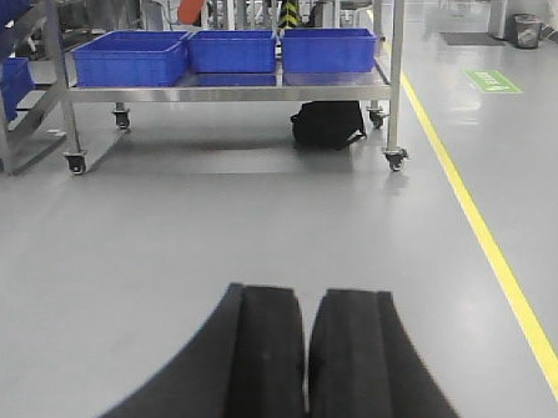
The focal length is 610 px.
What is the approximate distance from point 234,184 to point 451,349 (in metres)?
1.279

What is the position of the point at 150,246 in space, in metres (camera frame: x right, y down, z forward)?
(-0.435, 0.127, 2.100)

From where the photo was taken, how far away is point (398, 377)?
0.090 m

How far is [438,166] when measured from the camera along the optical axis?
2.744 m

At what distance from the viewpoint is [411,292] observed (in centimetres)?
181.8

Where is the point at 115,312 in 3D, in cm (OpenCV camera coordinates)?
(-45.9, 29.2, 175.4)

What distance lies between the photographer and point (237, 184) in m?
2.586

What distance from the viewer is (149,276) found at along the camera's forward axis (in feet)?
6.327

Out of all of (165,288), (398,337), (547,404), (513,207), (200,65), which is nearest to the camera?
(398,337)

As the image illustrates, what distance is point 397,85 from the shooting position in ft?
8.183

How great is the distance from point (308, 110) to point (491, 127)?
1034mm

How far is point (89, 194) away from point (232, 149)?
2.485 feet

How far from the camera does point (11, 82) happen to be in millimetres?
2880

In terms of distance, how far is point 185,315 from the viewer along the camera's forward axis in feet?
5.686

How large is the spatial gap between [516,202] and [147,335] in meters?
1.503

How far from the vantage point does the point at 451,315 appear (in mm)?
1706

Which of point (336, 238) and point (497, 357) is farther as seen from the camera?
point (336, 238)

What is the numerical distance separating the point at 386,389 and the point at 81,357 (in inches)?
63.81

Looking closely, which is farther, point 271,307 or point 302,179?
point 302,179

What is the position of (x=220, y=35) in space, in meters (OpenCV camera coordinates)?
(-0.287, -0.852, 3.009)

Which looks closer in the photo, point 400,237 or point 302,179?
point 400,237

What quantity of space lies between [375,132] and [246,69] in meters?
0.775

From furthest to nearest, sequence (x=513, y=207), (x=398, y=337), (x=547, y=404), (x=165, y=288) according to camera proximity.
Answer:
(x=513, y=207)
(x=165, y=288)
(x=547, y=404)
(x=398, y=337)
